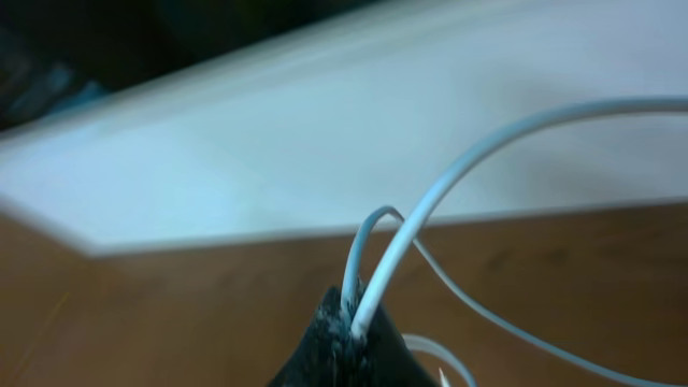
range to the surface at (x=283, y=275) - 69.2 centimetres
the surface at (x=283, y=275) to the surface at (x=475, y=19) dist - 54.4 centimetres
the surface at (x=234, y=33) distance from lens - 49.2 centimetres
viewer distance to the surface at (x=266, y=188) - 62.4 centimetres
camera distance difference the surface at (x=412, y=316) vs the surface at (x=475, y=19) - 20.5 centimetres
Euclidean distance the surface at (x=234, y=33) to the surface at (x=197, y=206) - 36.6 centimetres
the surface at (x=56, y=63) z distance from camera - 58.5 centimetres
